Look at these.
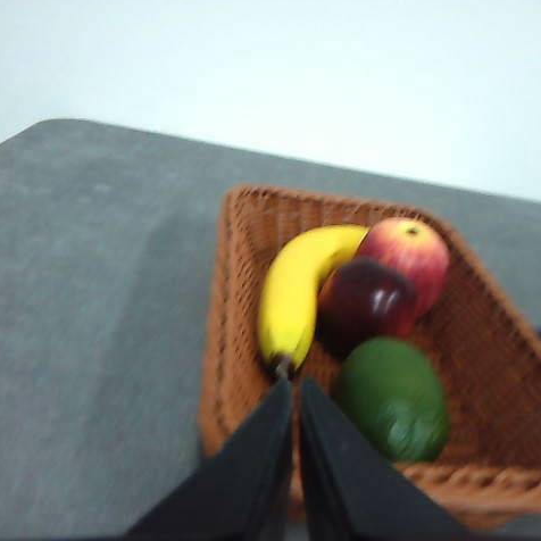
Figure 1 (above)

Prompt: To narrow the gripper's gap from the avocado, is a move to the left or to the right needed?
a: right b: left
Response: a: right

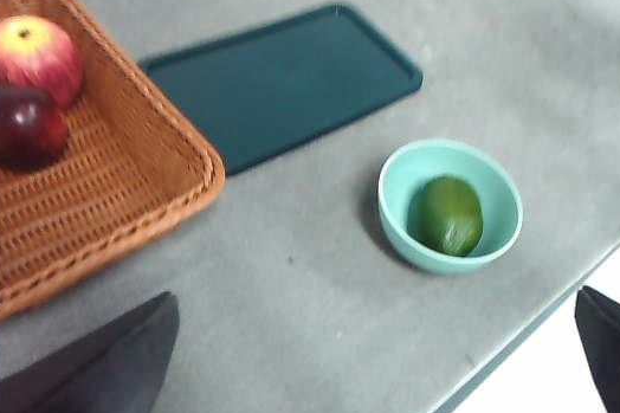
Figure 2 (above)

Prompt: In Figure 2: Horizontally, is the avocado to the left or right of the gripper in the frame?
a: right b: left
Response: a: right

